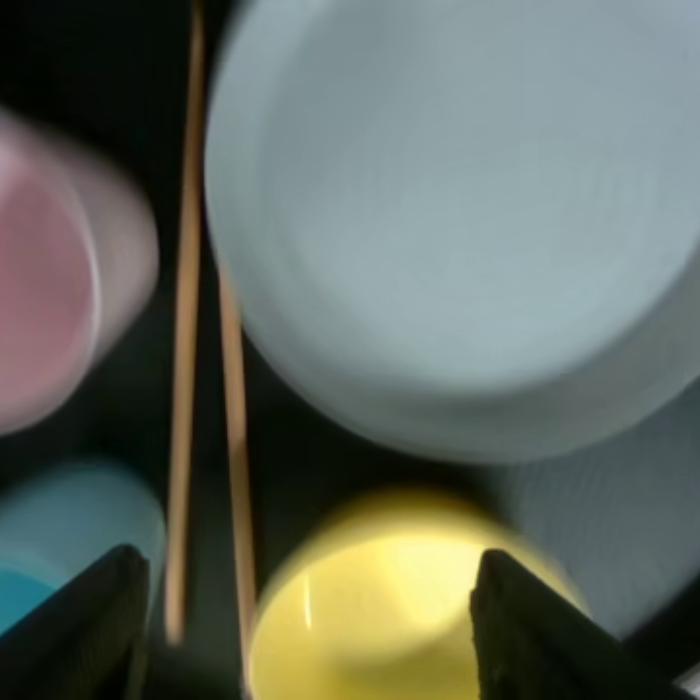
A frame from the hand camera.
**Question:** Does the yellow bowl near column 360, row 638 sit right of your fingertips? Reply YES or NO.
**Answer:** YES

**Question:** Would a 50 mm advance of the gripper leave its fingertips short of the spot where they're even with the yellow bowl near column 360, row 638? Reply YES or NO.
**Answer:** YES

